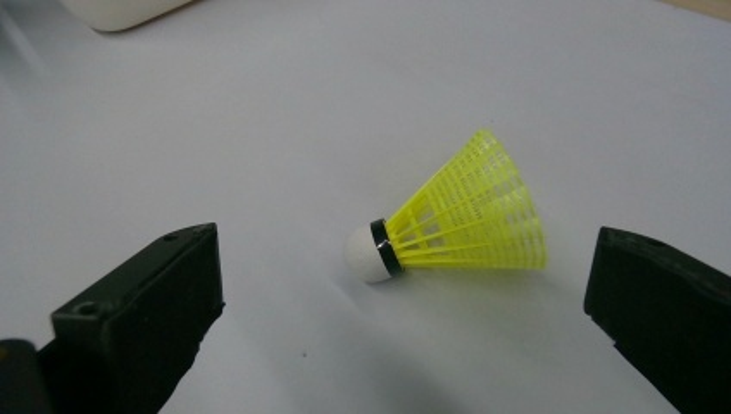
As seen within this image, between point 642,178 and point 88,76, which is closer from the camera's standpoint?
point 642,178

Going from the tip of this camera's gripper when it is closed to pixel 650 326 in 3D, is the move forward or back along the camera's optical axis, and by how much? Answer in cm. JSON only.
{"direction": "back", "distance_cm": 4.0}

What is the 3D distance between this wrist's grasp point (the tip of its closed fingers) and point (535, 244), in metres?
0.061

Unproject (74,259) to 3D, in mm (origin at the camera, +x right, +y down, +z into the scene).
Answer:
(-153, 28, 197)

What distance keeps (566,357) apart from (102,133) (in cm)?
30.0

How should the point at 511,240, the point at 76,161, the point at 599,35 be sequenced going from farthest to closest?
the point at 599,35 > the point at 76,161 > the point at 511,240

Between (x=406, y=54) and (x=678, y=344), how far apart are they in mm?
252

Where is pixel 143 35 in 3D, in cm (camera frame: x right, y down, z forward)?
(-19.1, -14.8, 32.1)

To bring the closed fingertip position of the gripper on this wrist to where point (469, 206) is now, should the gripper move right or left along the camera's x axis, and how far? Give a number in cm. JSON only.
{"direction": "right", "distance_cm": 3.1}

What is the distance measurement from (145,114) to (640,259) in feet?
0.948

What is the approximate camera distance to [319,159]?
0.731 ft

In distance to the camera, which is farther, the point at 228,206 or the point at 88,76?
the point at 88,76

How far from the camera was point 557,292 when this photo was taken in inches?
6.52

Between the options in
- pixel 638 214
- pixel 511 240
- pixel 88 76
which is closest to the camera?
pixel 511 240

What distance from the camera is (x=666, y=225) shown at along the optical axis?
0.179m

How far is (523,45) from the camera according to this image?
27.1 cm

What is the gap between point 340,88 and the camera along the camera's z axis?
25.9 centimetres

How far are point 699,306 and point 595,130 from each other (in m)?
0.183

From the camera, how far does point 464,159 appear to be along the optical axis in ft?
0.493

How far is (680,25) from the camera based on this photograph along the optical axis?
270 millimetres

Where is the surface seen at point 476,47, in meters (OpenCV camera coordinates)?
(0.082, -0.117, 0.274)

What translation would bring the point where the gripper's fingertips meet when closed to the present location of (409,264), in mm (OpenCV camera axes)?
(10, 18, 49)

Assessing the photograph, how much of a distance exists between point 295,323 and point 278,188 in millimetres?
79

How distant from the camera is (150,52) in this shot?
30.5 centimetres

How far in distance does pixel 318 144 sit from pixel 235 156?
51mm

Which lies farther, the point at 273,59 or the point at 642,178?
the point at 273,59

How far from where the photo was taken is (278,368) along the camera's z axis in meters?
0.158
